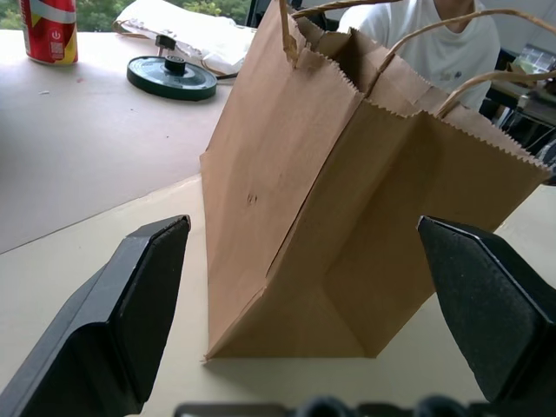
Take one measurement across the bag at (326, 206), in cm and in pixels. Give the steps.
Real span ≈ 18.8 cm
Edge pixels: (220, 357), (418, 76)
Span in the image = sqrt((418 - 220)^2 + (357 - 76)^2) = 344 px
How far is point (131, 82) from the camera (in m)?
0.441
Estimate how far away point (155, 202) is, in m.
0.262
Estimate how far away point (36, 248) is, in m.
0.202
